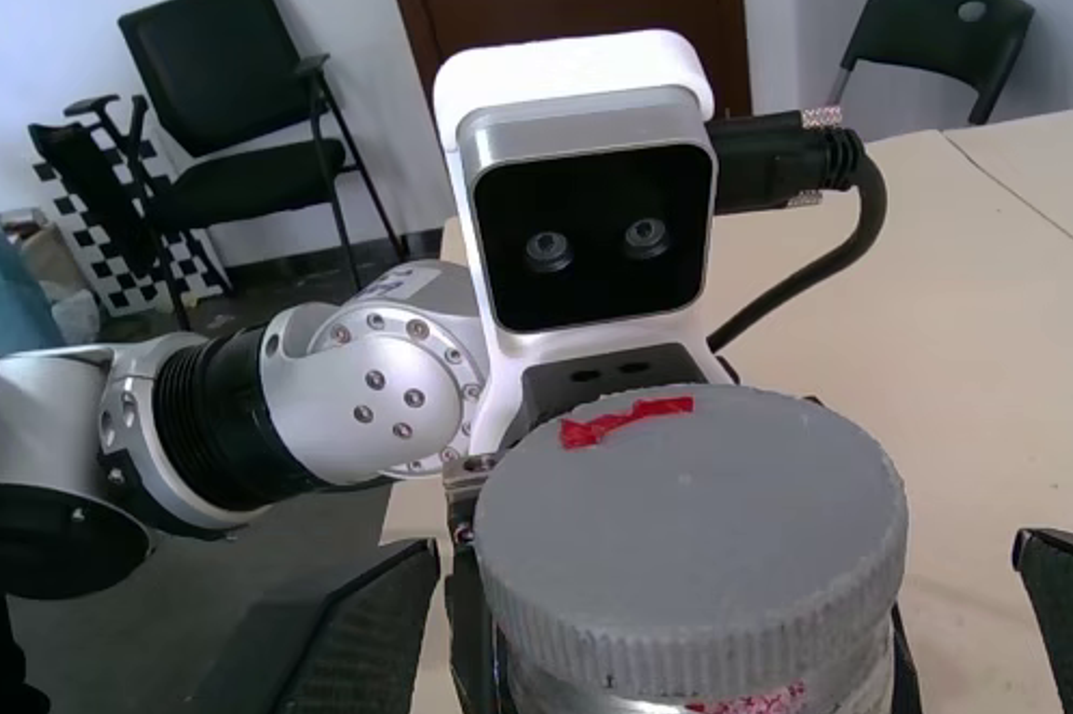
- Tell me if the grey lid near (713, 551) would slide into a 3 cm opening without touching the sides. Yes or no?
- no
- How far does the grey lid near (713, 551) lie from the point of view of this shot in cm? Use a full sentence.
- From the lens, the grey lid near (713, 551) is about 8.0 cm away.
